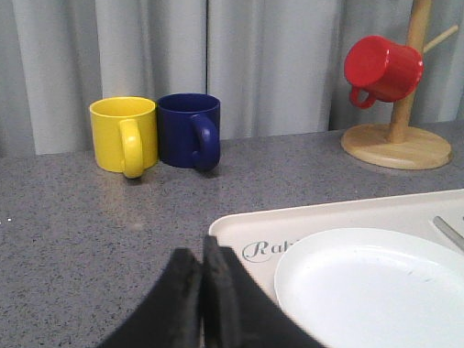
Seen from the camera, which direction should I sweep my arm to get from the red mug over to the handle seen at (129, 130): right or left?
Left
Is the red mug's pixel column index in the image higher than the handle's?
Yes
